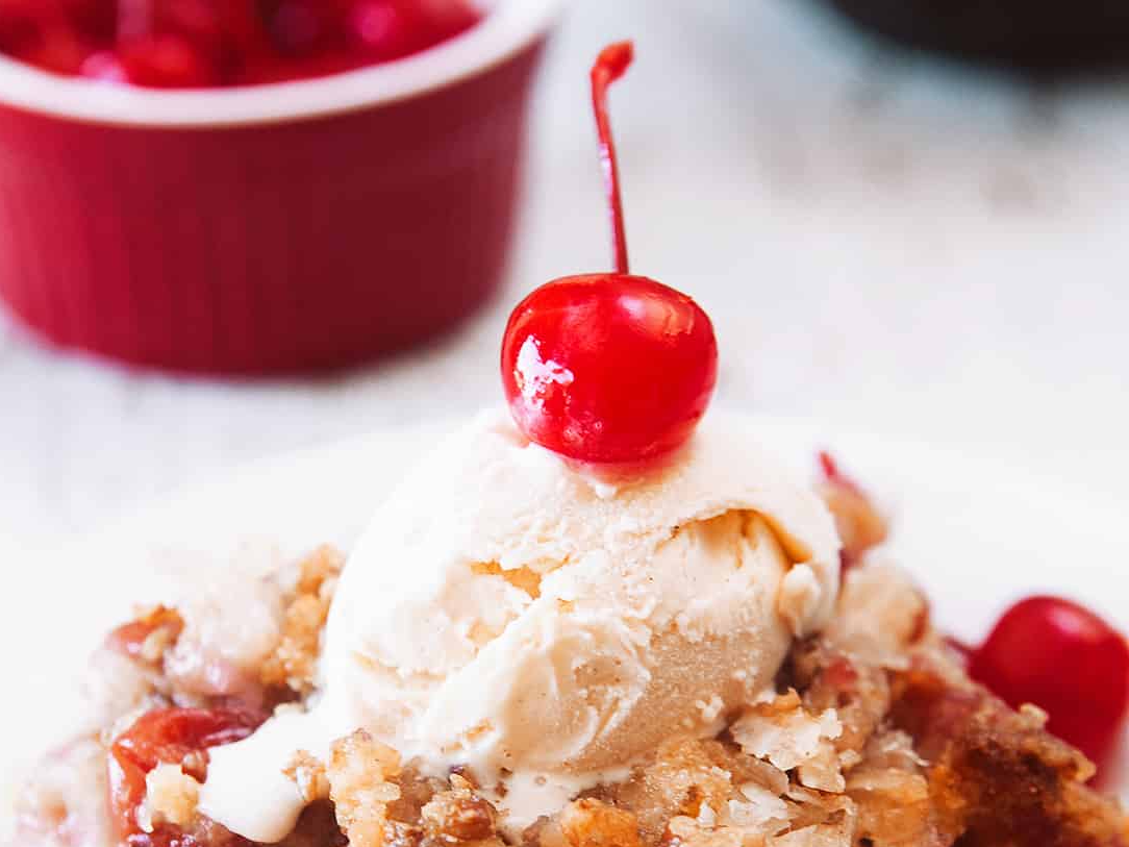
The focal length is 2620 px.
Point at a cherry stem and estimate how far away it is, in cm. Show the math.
Pixel: (608, 148)
Endpoints: (608, 48), (621, 273)
Apparent size = sqrt((621 - 608)^2 + (273 - 48)^2) = 225 px
True size: about 2.3 cm
Distance = focal length * true size / apparent size = 2620 * 2.3 / 225 = 26.8 cm
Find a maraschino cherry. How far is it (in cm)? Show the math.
Pixel: (609, 346)
Endpoints: (609, 463), (612, 46)
Apparent size = sqrt((612 - 609)^2 + (463 - 46)^2) = 417 px
True size: about 4.1 cm
Distance = focal length * true size / apparent size = 2620 * 4.1 / 417 = 25.8 cm
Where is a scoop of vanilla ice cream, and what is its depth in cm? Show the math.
Pixel: (550, 618)
Endpoints: (210, 757), (830, 518)
Apparent size = sqrt((830 - 210)^2 + (757 - 518)^2) = 664 px
True size: about 6.7 cm
Distance = focal length * true size / apparent size = 2620 * 6.7 / 664 = 26.4 cm
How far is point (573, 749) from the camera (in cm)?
26.1
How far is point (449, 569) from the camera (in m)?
0.26
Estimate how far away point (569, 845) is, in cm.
25.1
